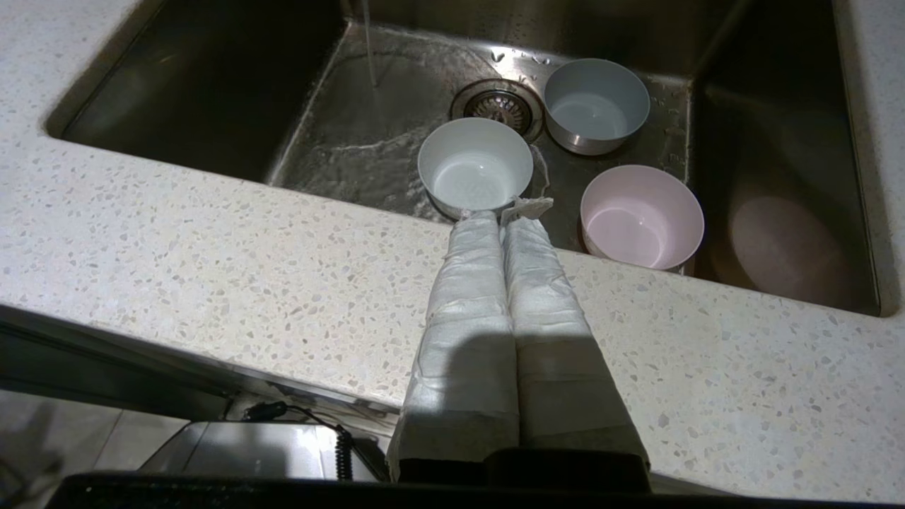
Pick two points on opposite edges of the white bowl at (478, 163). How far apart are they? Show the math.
Physical size ~ 12.6 cm
Edge pixels: (420, 175), (530, 154)
Size in pixels = sqrt((530 - 420)**2 + (175 - 154)**2) = 112 px
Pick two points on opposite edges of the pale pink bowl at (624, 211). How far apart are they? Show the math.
Physical size ~ 13.3 cm
Edge pixels: (581, 202), (703, 229)
Size in pixels = sqrt((703 - 581)**2 + (229 - 202)**2) = 125 px
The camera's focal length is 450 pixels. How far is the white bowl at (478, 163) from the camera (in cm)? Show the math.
Distance = focal length * physical size / size in pixels = 450 * 12.6 / 112 = 50.6 cm
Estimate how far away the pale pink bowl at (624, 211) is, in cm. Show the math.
Distance = focal length * physical size / size in pixels = 450 * 13.3 / 125 = 47.9 cm
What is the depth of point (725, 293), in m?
0.226
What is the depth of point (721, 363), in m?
0.212
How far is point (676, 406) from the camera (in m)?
0.203
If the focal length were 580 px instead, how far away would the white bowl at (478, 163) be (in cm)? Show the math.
Distance = focal length * physical size / size in pixels = 580 * 12.6 / 112 = 65.2 cm
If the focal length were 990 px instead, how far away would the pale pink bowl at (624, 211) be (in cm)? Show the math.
Distance = focal length * physical size / size in pixels = 990 * 13.3 / 125 = 105.3 cm
